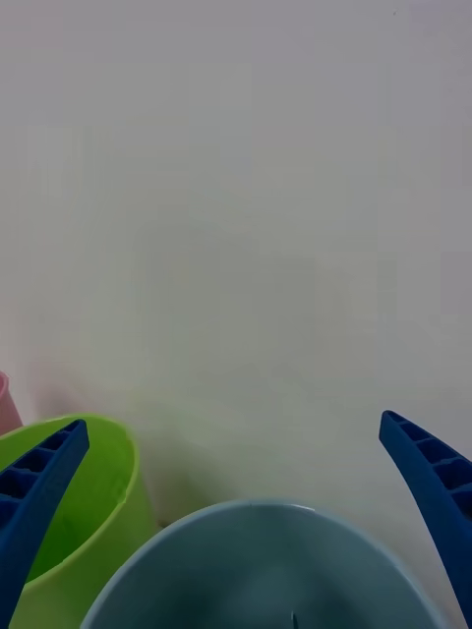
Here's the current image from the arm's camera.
- Camera-to-spot at pixel x=136, y=612 range, in cm? Format: JSON
- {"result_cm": 21}
- Is the spot at pixel x=30, y=314 nearer the camera than the spot at pixel x=183, y=94, or is it the reverse? Format: JSON
- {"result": "spot at pixel x=183, y=94"}
- How far away does the spot at pixel x=320, y=271 sit from the point where this was shot, in cm? Format: JSON
- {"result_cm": 24}
- Let me know the depth of the spot at pixel x=427, y=187. [cm] Format: JSON
- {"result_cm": 19}
